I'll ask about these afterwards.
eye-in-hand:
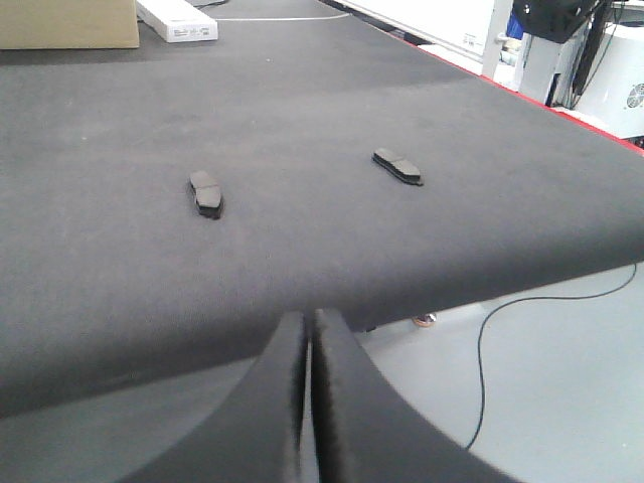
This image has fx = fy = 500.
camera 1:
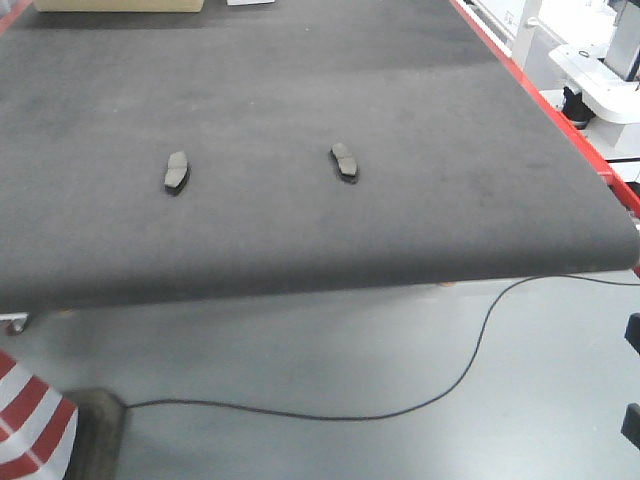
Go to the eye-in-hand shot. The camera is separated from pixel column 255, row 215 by 0.632 m.
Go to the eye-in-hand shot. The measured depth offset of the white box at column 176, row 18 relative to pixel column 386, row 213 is 0.690 m.
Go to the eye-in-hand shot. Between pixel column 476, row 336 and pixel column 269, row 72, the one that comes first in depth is pixel column 269, row 72.
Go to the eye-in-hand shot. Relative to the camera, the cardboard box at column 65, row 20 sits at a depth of 1.168 m.
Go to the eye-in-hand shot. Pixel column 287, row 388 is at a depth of 0.081 m.
